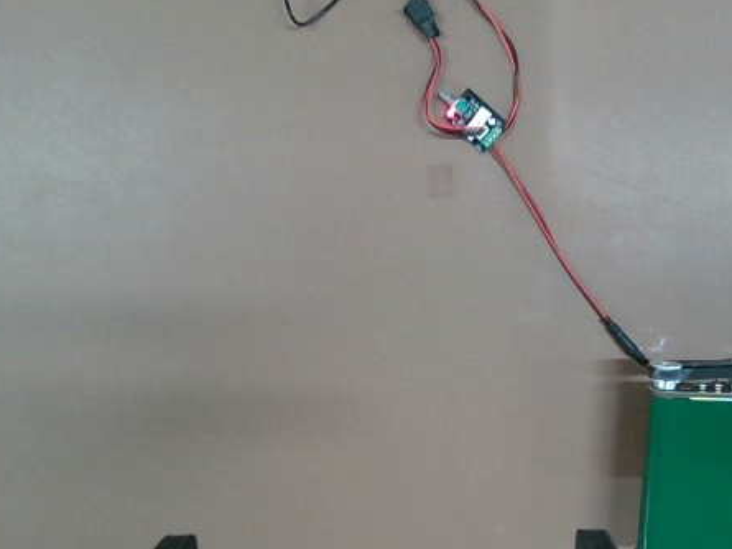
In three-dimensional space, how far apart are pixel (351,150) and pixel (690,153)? That's roughly 31 centimetres.
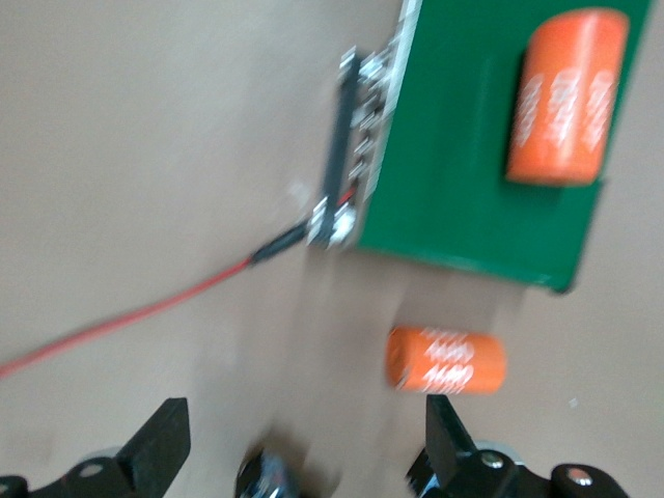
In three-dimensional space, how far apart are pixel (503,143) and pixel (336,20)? That's roughly 15 centimetres.
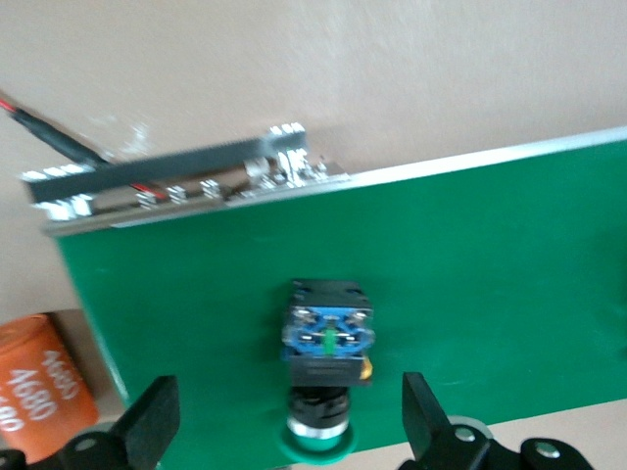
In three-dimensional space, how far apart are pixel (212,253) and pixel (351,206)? That's roughly 7 centimetres.
